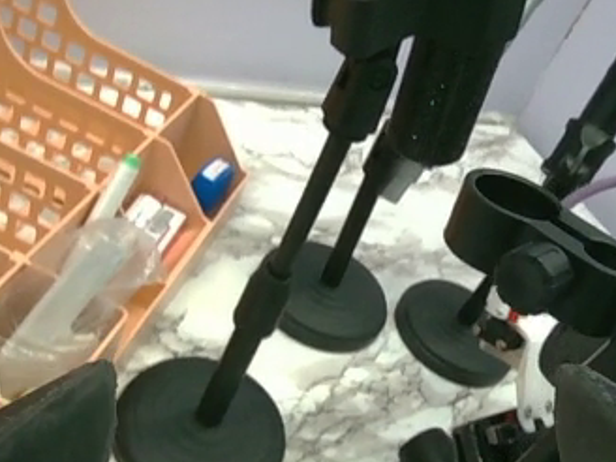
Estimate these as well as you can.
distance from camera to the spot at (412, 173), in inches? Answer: 21.2
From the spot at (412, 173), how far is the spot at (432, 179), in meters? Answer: 0.302
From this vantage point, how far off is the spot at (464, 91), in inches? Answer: 12.5
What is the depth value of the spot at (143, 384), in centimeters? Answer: 46.2
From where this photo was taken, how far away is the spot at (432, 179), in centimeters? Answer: 83.2
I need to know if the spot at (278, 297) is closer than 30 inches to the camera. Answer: Yes.
